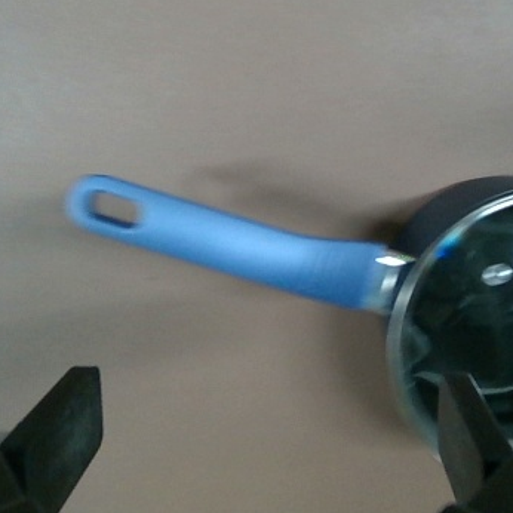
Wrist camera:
Query: How far must I translate sideways so my jaws align with the handle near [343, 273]? Tell me briefly.
Result: Something like 2.9 cm right.
Query: In the wrist cam, what up/down offset separates the end effector's pointing axis from the handle? Tell me briefly.
Result: Target offset 0.6 cm up.
Query: How much reach is still needed along the approach axis to get level with the handle? Tell me briefly.
Result: Around 13.6 cm forward.
